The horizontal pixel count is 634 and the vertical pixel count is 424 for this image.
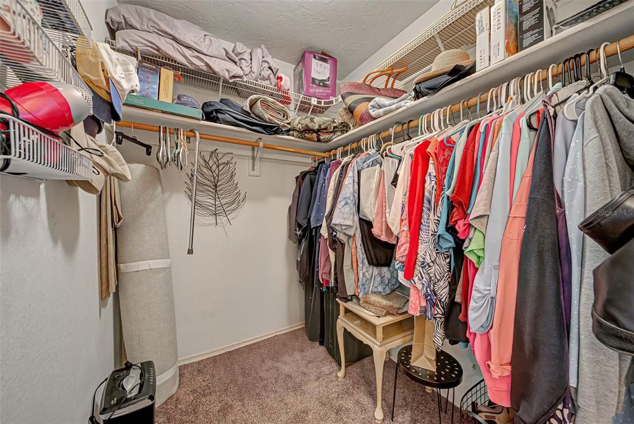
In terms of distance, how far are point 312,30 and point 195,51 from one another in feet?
2.87

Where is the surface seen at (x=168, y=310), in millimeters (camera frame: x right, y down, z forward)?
(-924, 611, 1435)

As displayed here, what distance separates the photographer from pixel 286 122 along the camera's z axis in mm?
1763

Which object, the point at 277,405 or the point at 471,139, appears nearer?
the point at 471,139

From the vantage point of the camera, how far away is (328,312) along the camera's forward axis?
1848mm

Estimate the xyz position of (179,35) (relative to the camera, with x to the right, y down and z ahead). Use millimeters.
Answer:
(-879, -1129, 1476)

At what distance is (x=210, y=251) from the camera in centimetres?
183

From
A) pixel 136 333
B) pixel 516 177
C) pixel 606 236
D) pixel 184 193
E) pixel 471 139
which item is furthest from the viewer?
pixel 184 193

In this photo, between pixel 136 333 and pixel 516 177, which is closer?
pixel 516 177

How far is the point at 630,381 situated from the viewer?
516 millimetres

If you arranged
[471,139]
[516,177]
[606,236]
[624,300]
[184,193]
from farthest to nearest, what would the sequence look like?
[184,193]
[471,139]
[516,177]
[606,236]
[624,300]

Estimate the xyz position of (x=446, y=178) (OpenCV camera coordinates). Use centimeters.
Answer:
(49, -13, 88)

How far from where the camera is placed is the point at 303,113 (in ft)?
7.15

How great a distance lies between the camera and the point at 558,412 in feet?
1.94

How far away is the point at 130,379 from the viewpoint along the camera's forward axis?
3.07 feet

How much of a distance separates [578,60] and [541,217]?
555 millimetres

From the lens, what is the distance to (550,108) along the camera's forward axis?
0.65 m

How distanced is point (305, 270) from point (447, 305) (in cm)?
116

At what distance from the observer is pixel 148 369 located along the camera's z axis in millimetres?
1007

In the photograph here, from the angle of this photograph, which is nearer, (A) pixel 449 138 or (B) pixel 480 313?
(B) pixel 480 313

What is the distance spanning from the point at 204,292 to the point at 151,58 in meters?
1.65

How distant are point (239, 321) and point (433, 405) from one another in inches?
58.6

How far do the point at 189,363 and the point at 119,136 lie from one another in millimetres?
1648
